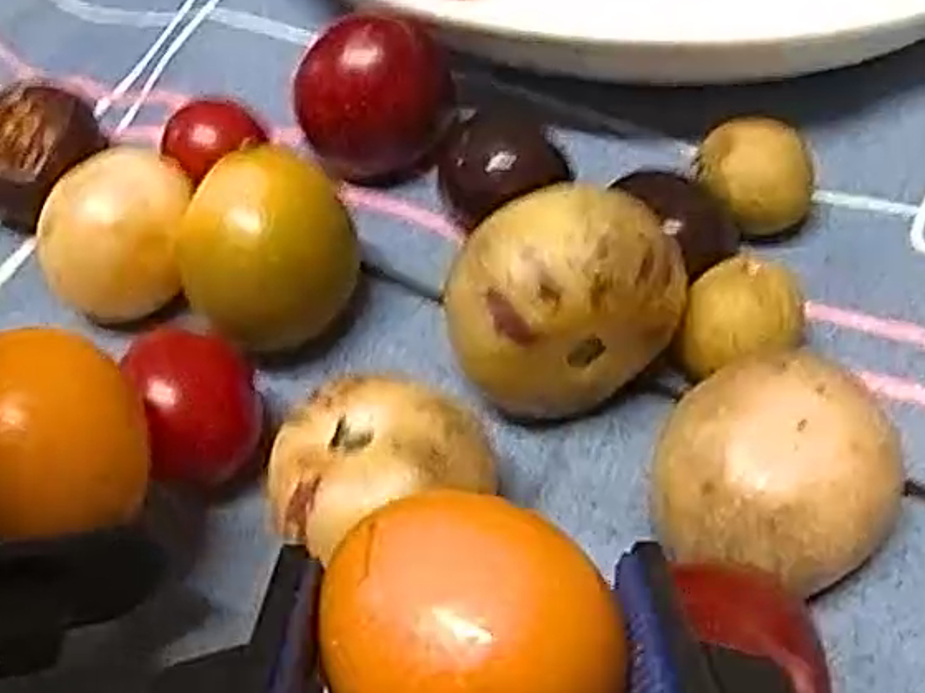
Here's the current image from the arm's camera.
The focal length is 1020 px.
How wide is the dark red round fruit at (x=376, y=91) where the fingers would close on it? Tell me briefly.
Maybe 3.8 centimetres.

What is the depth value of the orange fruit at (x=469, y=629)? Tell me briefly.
Approximately 10.1 centimetres.

